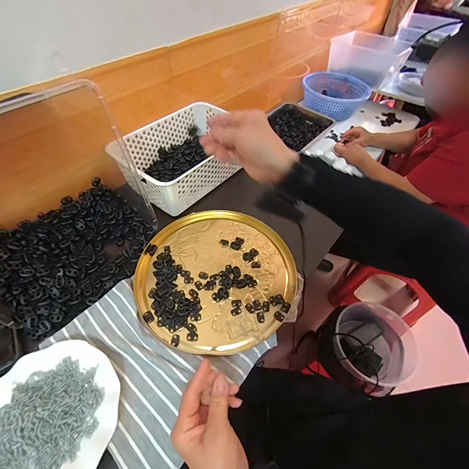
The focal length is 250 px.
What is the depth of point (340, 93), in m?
1.032
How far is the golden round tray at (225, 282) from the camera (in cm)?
48.3
